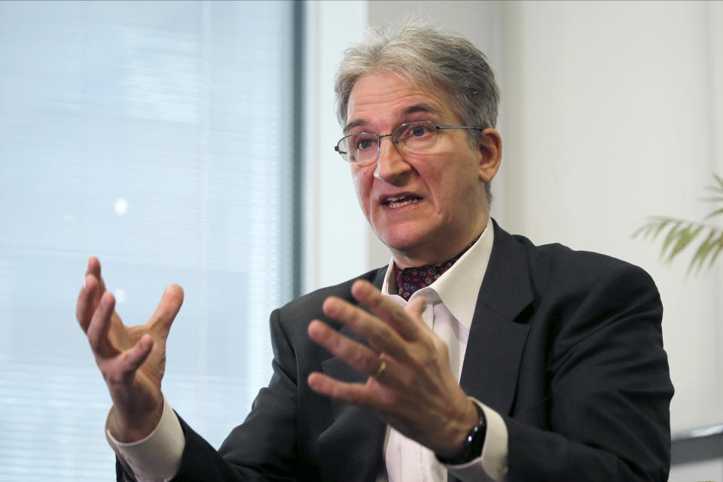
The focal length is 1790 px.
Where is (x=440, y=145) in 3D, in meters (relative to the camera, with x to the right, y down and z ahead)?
(0.17, -0.20, 3.85)

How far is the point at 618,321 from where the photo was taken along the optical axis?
325 centimetres

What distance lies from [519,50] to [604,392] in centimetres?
453

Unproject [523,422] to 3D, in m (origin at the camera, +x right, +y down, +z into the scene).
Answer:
(0.29, 0.32, 3.20)

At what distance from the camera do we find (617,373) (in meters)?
3.09

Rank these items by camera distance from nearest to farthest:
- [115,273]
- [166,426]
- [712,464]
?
[166,426]
[712,464]
[115,273]

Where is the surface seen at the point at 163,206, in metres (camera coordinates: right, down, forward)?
(-0.79, -0.14, 7.13)

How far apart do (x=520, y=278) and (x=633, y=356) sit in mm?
517

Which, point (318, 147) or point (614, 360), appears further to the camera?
point (318, 147)

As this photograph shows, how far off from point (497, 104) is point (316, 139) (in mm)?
3419

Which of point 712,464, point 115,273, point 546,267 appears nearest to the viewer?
point 546,267

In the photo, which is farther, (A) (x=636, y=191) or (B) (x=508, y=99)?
(B) (x=508, y=99)

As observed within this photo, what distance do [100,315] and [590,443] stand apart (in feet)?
2.74

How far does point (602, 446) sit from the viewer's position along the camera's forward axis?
9.55 feet

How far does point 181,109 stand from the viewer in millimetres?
7363

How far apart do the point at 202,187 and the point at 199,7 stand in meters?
0.81

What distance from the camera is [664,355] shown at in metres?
3.27

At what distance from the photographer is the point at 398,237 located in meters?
3.75

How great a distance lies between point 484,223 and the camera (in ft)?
13.3

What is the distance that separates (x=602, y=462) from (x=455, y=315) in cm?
91

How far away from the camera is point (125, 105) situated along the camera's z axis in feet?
23.5

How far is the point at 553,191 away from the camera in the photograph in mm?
6879

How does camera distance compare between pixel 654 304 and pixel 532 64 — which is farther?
pixel 532 64
